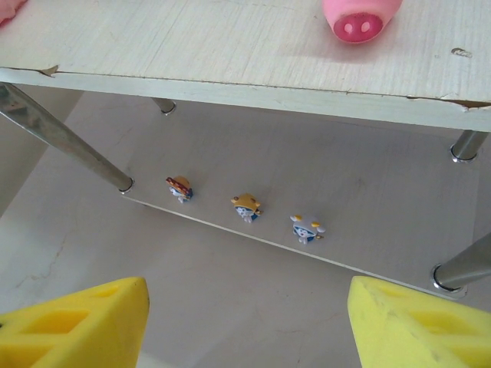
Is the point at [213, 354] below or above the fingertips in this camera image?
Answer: below
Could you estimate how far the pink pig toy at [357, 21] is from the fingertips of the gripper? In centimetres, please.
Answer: 10.8 centimetres
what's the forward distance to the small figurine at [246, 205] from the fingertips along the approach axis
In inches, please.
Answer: 10.2 inches
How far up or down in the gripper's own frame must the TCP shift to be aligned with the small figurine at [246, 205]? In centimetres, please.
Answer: down by 12.3 centimetres
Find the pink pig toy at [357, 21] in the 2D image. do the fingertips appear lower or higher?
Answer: lower
